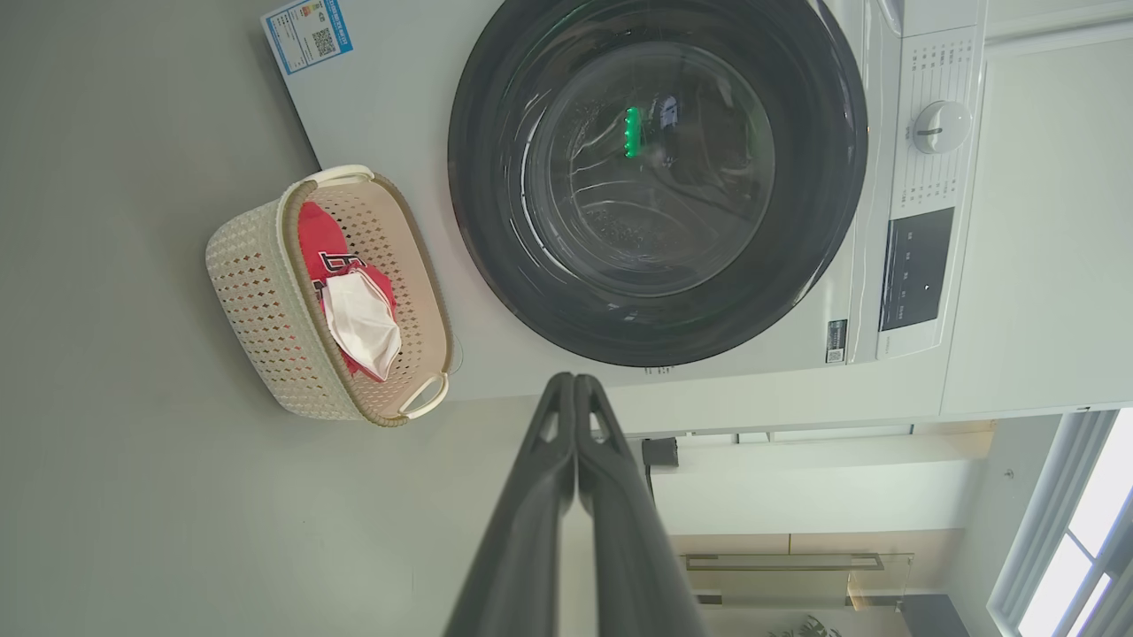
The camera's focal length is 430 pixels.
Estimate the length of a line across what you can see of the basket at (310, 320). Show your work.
Real size ≈ 23.7 cm
Endpoints: (245, 351), (429, 266)
Size in the image = √((429 - 245)² + (351 - 266)²) = 203 px
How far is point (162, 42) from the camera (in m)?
0.405
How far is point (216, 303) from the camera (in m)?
0.438
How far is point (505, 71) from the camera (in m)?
0.460
